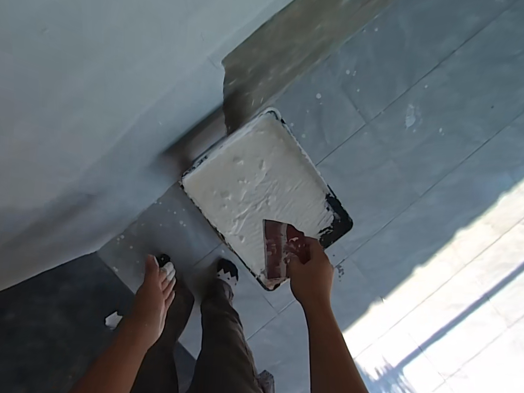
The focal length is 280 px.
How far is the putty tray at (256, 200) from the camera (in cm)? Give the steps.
Edge pixels: (237, 129), (329, 246)
True size ≈ 36.4 cm
Size in the image = √((329 − 237)² + (246 − 129)²) = 149 px
Depth = focal length × true size / size in the image = 280 × 36.4 / 149 = 68.4 cm
